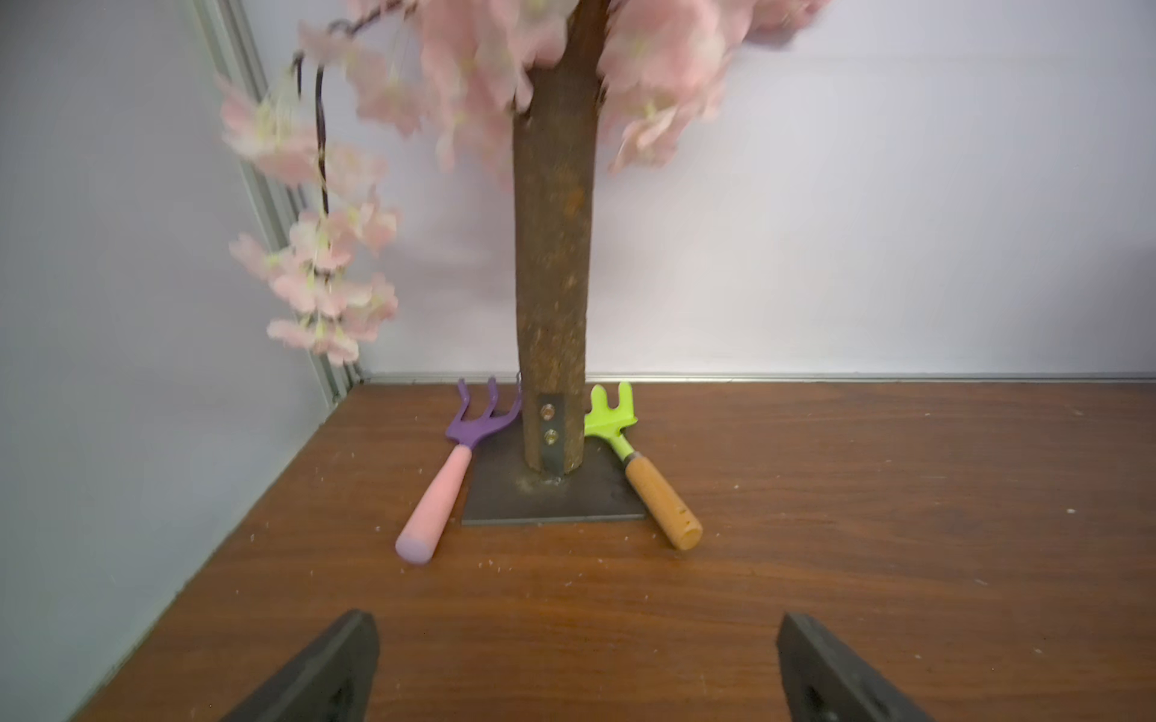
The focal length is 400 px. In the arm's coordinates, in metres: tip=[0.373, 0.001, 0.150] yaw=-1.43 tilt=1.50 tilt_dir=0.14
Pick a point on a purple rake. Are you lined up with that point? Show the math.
Purple rake: pixel (453, 468)
Spot straight below the gripper: below the image
Offset right in the image ≈ -0.102 m
Offset up in the image ≈ 0.191 m
Image right, in the arm's axes = (cos(yaw), sin(yaw)) = (cos(-1.43), sin(-1.43)) = (0.140, -0.990)
Image up, in the arm's axes = (-sin(yaw), cos(yaw)) = (0.990, 0.140)
Move = offset right * image right + offset up * image up = -0.102 * (0.140, -0.990) + 0.191 * (0.990, 0.140) = (0.175, 0.128) m
Goal = tip + move = (0.373, 0.001) + (0.175, 0.128) = (0.548, 0.129) m
Length of the move = sqrt(0.175^2 + 0.128^2) = 0.217 m
Lined up (within 0.02 m)? 0.217 >= 0.02, so no
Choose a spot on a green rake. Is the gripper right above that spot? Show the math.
Green rake: pixel (644, 475)
Spot straight below the gripper: below the image
Offset right in the image ≈ 0.050 m
Offset up in the image ≈ 0.172 m
Image right, in the arm's axes = (cos(yaw), sin(yaw)) = (cos(-1.43), sin(-1.43)) = (0.140, -0.990)
Image up, in the arm's axes = (-sin(yaw), cos(yaw)) = (0.990, 0.140)
Move = offset right * image right + offset up * image up = 0.050 * (0.140, -0.990) + 0.172 * (0.990, 0.140) = (0.177, -0.025) m
Goal = tip + move = (0.373, 0.001) + (0.177, -0.025) = (0.550, -0.024) m
Length of the move = sqrt(0.177^2 + (-0.025)^2) = 0.179 m
Lined up (within 0.02 m)? 0.179 >= 0.02, so no
